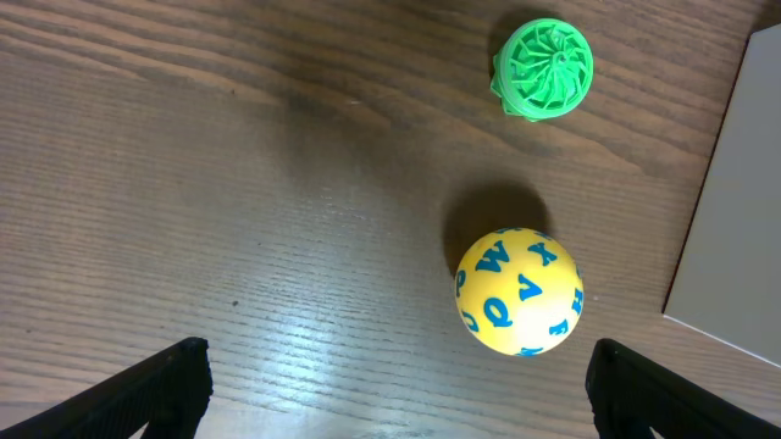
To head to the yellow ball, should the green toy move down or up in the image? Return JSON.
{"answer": "down"}

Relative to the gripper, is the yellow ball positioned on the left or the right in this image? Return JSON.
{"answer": "right"}

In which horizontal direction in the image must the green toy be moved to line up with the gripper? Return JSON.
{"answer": "left"}

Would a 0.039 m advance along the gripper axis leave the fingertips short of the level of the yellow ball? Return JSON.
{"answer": true}

